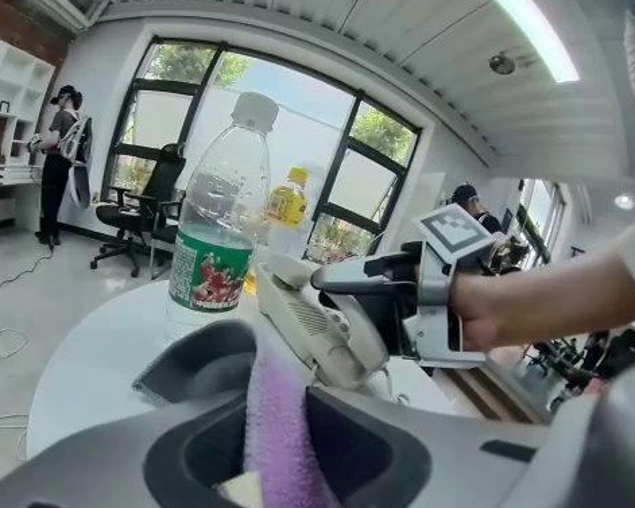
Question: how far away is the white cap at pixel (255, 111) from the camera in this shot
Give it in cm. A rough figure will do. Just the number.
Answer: 14

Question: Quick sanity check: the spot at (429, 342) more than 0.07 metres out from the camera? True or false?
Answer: True

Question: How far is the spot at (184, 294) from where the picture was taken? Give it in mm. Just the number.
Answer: 133

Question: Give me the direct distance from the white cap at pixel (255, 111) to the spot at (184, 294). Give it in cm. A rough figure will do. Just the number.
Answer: 15

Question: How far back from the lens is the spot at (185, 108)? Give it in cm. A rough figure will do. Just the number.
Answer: 189

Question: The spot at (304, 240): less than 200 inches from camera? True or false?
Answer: True

